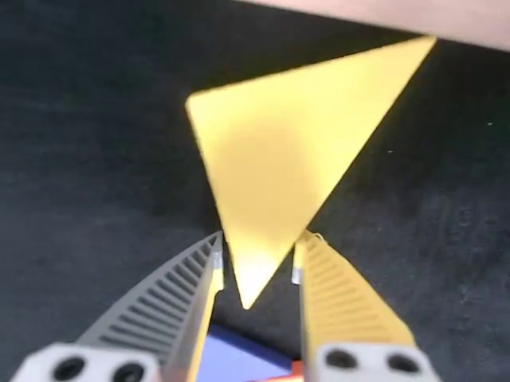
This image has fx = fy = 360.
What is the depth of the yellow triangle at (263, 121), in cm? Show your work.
Real size ≈ 4.8 cm
Opposite edges: (216, 88), (342, 176)
Apparent size = √((342 − 216)² + (176 − 88)²) = 154 px
Distance from the camera = focal length × real size ÷ apparent size = 360 × 4.8 ÷ 154 = 11.2 cm
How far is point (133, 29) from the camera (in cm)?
9.2
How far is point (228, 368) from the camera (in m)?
0.146
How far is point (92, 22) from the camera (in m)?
0.092
